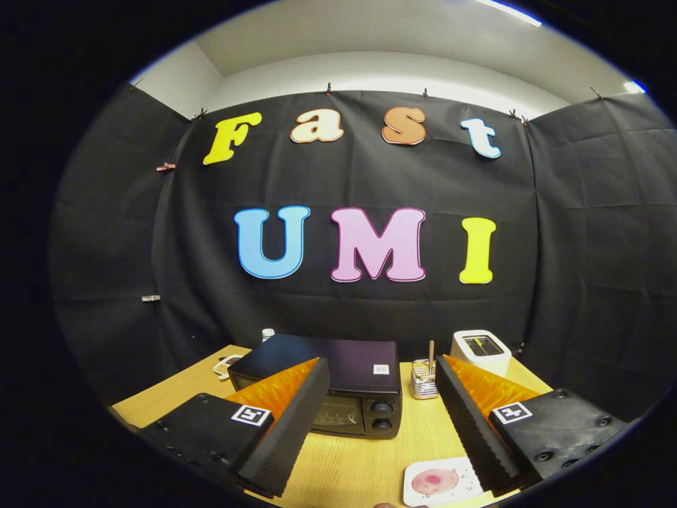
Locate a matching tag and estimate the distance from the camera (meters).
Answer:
[510,411], 0.045 meters

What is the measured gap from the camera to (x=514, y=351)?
2.619 ft

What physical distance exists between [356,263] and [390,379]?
22.86 inches

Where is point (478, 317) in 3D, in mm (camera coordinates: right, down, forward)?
(582, 313, 813)

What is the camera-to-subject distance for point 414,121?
0.884 meters

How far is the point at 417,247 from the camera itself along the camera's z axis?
85.3cm

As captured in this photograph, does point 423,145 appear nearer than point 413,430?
No

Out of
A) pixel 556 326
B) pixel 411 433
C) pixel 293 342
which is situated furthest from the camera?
pixel 556 326

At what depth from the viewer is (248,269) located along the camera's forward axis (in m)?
0.906

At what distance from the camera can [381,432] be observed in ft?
0.961

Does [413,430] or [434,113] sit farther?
[434,113]

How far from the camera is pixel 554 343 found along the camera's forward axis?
2.060ft

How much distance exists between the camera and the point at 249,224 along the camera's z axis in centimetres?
91.7

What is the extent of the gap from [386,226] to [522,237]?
0.655 meters

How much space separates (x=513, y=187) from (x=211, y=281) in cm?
146.4

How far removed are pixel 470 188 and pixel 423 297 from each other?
0.578 meters

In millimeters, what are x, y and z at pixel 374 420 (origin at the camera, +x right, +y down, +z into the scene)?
(44, 339, 305)

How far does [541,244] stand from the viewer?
79.1 centimetres

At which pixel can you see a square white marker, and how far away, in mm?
[251,415], 63 mm
